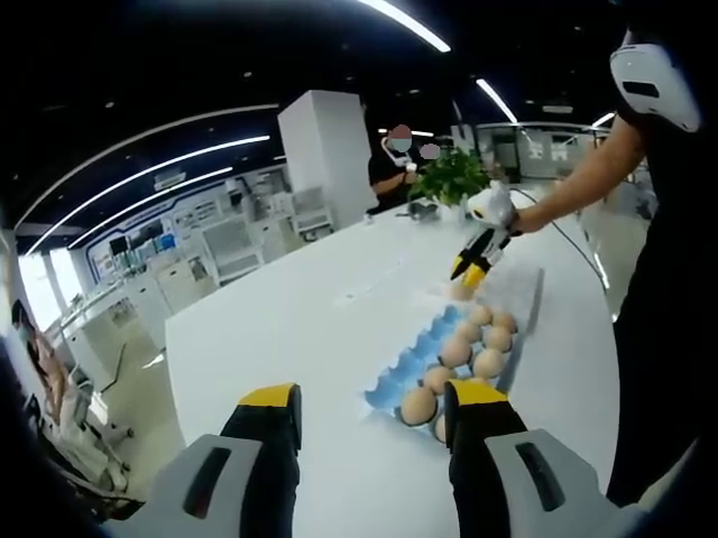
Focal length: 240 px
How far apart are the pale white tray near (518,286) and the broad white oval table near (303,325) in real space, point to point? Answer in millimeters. 472 mm
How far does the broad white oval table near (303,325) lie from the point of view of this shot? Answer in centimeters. 51.2 cm
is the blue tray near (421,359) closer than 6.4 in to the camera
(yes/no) No
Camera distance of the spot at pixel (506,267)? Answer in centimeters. 49.6 cm
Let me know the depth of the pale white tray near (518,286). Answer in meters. 0.417 m
